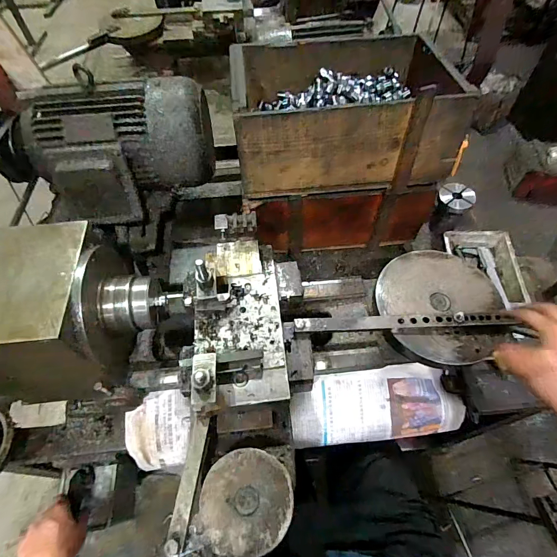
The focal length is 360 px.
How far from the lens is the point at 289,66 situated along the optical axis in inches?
25.86

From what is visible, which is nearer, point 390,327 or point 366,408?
point 390,327

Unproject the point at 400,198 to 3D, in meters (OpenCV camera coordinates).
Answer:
(0.220, -0.144, 0.642)

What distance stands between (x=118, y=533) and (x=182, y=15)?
161.0cm

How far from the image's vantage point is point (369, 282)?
0.587 metres

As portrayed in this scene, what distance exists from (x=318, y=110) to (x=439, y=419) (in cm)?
51.0

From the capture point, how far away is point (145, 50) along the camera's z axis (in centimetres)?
110.2

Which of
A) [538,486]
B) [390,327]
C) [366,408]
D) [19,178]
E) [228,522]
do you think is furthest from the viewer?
[538,486]

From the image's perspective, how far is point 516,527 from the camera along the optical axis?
1030 mm

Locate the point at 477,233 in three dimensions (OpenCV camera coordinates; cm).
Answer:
(40.9, -9.2, 73.2)

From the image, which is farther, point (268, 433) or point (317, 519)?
point (317, 519)

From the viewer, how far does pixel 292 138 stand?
1.716ft

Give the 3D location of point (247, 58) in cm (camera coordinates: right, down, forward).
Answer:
(-5.6, -39.0, 63.0)

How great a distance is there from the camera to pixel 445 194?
0.738 metres

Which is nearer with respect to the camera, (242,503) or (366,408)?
(242,503)

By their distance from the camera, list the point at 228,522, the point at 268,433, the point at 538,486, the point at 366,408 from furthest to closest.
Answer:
1. the point at 538,486
2. the point at 366,408
3. the point at 268,433
4. the point at 228,522

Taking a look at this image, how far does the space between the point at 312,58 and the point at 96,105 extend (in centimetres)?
38.9

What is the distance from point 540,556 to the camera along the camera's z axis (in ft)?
3.193

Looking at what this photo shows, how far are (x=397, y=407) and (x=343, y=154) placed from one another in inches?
16.29

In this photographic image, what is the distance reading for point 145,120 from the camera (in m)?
0.590

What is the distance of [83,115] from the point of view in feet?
1.941

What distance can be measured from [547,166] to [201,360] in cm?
206.2

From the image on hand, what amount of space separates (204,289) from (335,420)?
0.309 meters
